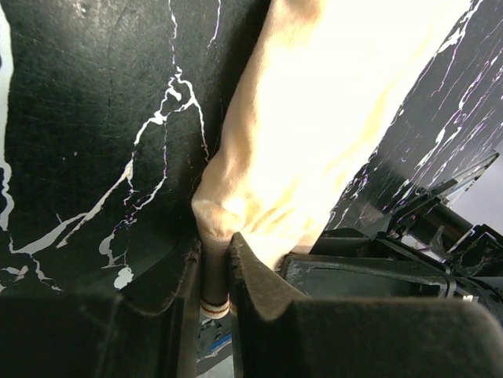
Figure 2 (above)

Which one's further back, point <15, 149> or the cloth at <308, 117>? The cloth at <308, 117>
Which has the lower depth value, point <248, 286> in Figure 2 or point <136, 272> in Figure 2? Point <248, 286> in Figure 2
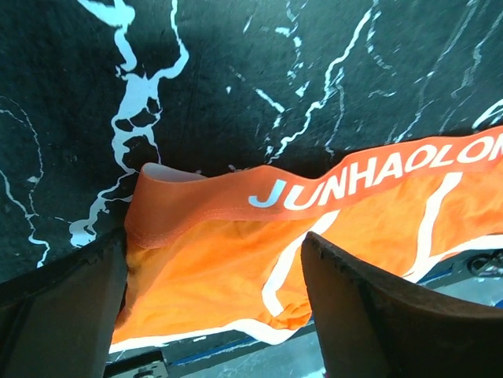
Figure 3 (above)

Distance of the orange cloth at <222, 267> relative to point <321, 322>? 0.080 metres
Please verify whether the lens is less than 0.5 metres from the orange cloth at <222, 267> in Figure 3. Yes
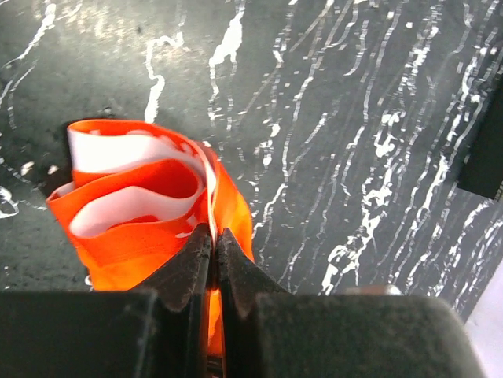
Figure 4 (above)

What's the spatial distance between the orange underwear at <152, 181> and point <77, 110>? 0.051 metres
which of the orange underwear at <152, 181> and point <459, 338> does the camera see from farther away The orange underwear at <152, 181>
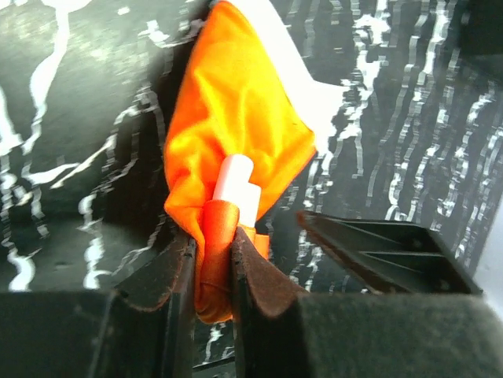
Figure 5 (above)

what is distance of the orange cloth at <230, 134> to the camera 0.155 metres
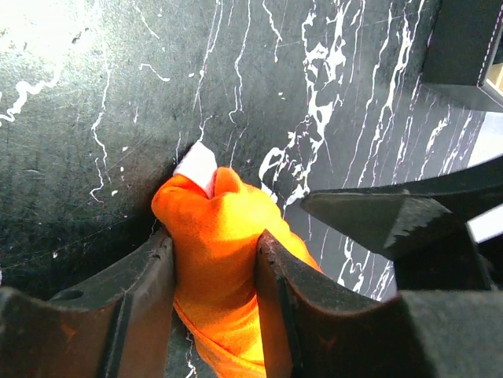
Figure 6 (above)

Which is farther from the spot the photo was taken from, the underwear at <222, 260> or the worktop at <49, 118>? The underwear
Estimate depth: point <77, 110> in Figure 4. 0.160 metres
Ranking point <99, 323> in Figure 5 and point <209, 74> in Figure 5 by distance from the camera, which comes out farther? Point <209, 74> in Figure 5
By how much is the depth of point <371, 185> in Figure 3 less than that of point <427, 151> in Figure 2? 0.146 metres
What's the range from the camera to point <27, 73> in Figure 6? 0.091 metres
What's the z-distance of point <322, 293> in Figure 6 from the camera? 0.078 metres
